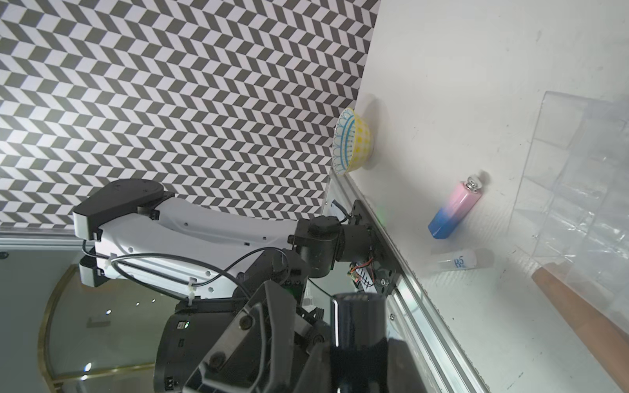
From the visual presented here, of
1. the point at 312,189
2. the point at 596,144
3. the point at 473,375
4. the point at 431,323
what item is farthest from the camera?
the point at 312,189

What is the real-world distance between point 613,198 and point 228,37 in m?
0.591

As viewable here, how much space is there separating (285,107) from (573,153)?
521 millimetres

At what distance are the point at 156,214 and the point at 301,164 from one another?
1.189ft

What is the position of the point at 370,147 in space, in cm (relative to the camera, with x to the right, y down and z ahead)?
(10.7, -8.5, 47.8)

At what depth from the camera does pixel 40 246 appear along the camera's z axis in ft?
1.869

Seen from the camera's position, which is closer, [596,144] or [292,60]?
[596,144]

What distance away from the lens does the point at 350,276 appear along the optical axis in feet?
1.613

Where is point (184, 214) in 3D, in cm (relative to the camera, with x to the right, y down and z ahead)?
(-18.1, 2.5, 39.4)

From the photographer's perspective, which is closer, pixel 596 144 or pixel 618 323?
pixel 618 323

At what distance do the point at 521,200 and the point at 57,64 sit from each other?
0.701 metres

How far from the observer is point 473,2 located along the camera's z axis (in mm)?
289

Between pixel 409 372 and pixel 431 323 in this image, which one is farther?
pixel 431 323

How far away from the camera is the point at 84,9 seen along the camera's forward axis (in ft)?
1.551

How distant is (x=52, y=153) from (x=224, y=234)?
1.365 feet

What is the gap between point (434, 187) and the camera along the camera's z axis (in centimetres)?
31.9

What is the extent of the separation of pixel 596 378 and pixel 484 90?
24.8 centimetres

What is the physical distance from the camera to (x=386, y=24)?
47.4 centimetres

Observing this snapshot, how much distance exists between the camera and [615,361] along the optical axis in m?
0.134

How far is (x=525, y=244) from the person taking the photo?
20.8cm

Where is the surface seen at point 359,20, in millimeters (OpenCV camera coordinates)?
(97, -343, 549)

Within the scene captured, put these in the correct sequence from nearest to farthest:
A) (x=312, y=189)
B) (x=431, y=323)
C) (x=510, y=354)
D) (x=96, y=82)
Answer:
1. (x=510, y=354)
2. (x=431, y=323)
3. (x=96, y=82)
4. (x=312, y=189)

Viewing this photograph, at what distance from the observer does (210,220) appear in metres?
0.395
